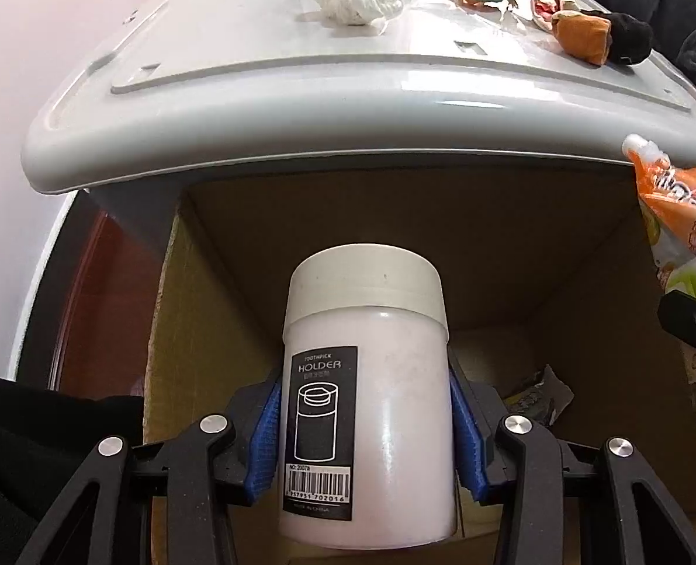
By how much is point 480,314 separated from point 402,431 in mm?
371

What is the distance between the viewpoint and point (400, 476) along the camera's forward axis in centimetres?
6.8

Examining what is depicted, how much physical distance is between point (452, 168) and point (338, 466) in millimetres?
177

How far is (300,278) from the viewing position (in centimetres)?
10.2

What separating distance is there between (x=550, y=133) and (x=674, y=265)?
9.6cm

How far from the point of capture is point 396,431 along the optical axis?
73 mm

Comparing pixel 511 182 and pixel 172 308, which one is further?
pixel 511 182

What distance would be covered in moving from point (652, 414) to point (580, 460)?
0.879 feet

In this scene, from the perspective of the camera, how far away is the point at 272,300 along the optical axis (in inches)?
13.45

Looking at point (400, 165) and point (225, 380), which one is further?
point (225, 380)

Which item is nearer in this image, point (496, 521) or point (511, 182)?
point (511, 182)

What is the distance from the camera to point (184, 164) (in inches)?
6.39

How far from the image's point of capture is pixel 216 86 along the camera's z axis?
0.566 feet

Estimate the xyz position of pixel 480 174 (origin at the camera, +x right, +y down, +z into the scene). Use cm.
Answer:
(8.0, -6.6, 20.1)

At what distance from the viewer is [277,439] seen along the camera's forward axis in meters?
0.088

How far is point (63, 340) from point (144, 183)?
47.8cm

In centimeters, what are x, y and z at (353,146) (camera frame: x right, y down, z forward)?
(0.2, -6.5, 16.2)

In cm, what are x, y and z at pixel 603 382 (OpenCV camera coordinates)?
(26.2, 10.7, 29.4)

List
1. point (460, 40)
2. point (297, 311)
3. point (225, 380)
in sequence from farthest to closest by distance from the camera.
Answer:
point (225, 380), point (460, 40), point (297, 311)

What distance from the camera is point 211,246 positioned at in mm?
246

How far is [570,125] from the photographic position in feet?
0.518

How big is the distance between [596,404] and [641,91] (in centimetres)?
31.6

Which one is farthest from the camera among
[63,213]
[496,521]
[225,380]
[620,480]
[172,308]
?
[63,213]
